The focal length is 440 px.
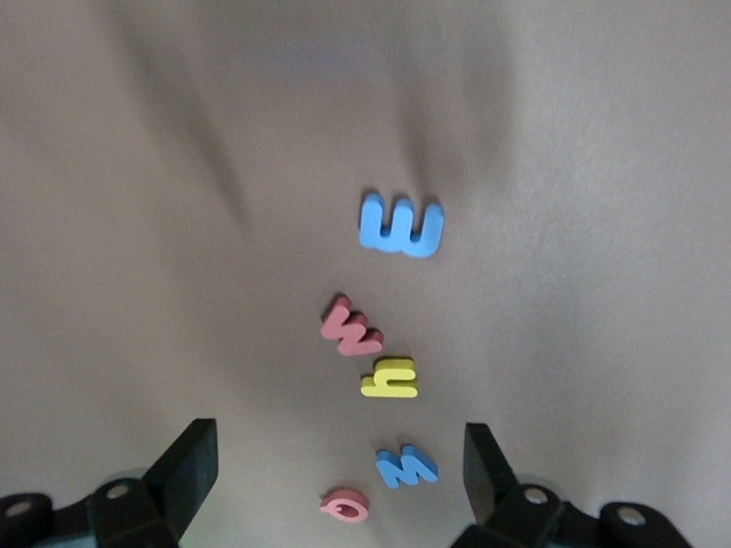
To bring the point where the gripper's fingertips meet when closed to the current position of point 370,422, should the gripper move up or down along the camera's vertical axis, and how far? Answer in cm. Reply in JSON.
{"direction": "down", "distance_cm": 3.1}

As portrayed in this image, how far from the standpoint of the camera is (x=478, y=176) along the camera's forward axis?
0.614 ft

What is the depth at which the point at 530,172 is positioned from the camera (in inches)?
7.19

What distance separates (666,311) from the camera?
8.13 inches

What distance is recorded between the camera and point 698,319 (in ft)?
0.676

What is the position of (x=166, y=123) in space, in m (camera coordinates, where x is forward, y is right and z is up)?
(0.198, -0.091, 0.070)

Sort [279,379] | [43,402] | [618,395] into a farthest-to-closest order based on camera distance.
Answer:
[43,402], [279,379], [618,395]

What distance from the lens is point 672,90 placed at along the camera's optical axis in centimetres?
15.8

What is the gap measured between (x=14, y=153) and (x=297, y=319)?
0.540 ft

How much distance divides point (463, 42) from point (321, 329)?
15.0 centimetres

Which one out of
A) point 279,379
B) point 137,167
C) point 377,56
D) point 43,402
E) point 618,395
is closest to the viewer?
point 377,56

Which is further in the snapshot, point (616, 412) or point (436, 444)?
point (436, 444)

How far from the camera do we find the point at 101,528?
0.091 m

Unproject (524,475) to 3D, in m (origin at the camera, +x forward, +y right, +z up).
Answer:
(0.289, 0.102, -0.129)

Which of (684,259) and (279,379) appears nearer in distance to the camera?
(684,259)

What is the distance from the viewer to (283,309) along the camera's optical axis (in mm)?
247

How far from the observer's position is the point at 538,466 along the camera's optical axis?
28.2cm

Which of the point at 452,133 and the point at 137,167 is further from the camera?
the point at 137,167

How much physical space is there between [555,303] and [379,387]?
0.106 m

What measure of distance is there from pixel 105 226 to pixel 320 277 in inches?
4.70

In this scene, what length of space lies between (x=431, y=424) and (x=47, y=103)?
26.5 cm

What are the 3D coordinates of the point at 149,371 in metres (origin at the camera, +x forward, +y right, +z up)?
(0.297, -0.149, -0.063)

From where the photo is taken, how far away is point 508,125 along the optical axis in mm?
174

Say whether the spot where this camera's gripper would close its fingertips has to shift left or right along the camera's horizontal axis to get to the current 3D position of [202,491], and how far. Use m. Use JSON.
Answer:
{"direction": "left", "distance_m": 0.042}

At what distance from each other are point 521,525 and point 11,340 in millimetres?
350

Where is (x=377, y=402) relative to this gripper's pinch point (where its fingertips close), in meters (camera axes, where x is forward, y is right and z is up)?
(0.111, 0.016, -0.015)

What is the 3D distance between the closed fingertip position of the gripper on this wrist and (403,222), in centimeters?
9.7
